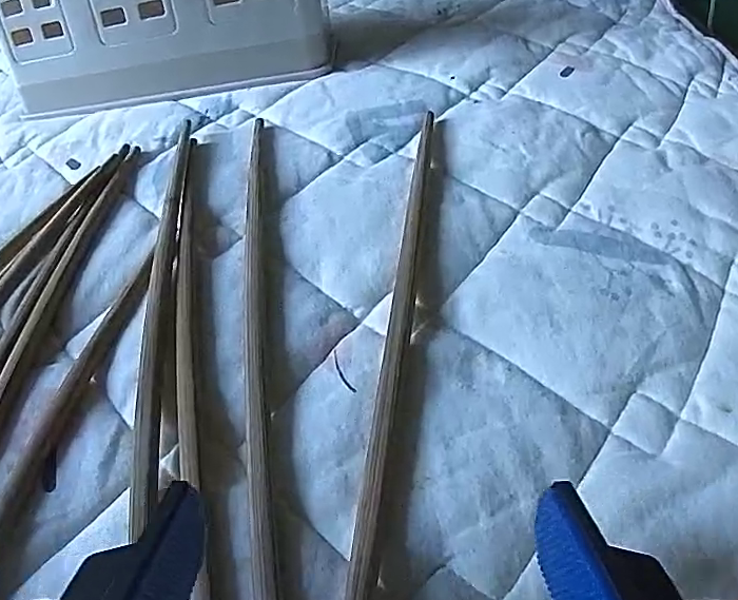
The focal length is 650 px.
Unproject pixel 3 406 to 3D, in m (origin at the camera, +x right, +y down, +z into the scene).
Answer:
(-0.119, 0.033, 0.185)

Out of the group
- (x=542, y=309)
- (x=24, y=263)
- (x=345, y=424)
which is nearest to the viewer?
(x=345, y=424)

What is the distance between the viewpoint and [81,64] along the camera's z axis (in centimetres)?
32.3

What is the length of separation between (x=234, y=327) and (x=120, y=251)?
0.069 meters

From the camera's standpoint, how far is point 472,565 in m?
0.145

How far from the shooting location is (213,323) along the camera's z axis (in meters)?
0.209

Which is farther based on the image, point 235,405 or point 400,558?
point 235,405

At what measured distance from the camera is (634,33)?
0.354m

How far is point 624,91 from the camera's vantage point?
11.83 inches

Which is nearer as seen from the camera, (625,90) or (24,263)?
(24,263)

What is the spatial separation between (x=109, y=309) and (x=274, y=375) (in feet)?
0.241

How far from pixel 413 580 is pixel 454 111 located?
0.719 feet

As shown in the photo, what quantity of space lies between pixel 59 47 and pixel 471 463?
12.26 inches

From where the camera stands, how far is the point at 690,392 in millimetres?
172

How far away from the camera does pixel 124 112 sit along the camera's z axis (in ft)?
1.079

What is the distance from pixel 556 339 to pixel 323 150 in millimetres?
140

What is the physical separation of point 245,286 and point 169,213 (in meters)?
0.052

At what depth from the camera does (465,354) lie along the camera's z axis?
0.191 metres

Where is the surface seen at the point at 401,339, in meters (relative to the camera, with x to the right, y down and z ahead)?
(0.010, 0.012, 0.193)

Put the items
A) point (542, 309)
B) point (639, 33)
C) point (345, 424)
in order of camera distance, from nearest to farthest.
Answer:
point (345, 424), point (542, 309), point (639, 33)

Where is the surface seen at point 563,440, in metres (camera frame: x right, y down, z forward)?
(0.052, 0.037, 0.166)

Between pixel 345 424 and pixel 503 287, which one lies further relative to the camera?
pixel 503 287

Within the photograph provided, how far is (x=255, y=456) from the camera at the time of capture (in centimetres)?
16.6
